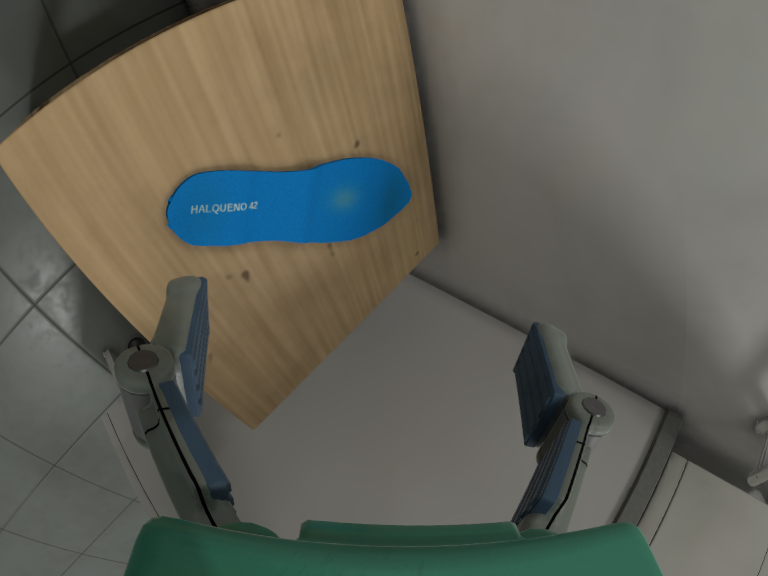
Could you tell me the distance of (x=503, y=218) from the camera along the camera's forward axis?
0.412 m

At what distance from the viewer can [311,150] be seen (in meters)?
0.289

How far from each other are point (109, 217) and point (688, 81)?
38.8 cm

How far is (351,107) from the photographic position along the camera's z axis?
29.8 centimetres

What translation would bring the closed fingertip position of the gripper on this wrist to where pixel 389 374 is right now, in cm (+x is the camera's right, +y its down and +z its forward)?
(1.1, 10.5, 40.4)

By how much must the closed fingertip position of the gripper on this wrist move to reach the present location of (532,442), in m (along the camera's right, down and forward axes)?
(0.048, 0.031, -0.023)

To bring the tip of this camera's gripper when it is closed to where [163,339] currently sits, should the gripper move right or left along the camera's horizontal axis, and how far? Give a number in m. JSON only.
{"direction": "left", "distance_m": 0.051}

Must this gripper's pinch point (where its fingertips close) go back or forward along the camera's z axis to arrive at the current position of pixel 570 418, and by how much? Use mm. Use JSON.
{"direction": "back", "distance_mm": 37}

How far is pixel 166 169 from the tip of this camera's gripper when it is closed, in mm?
179

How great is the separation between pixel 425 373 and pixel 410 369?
2.2 cm

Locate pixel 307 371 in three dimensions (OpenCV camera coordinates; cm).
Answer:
(-8.3, 9.1, 40.7)

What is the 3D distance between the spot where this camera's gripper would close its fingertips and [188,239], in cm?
17.6

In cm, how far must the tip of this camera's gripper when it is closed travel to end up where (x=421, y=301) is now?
48.0

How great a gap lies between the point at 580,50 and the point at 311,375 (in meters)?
0.514

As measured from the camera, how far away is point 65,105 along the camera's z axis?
0.141 m

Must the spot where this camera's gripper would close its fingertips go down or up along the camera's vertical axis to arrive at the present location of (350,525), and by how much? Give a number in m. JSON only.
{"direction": "down", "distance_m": 0.016}

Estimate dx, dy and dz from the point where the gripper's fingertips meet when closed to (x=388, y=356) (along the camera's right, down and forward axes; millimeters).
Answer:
(10, 83, 423)

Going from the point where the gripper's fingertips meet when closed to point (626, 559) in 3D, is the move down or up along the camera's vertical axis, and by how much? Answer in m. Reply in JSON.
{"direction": "down", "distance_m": 0.022}

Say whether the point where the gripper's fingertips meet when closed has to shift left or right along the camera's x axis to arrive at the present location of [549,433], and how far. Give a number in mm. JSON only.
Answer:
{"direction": "right", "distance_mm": 52}

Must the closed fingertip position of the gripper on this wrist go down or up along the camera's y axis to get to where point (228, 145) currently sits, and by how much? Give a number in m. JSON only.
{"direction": "up", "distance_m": 0.111}
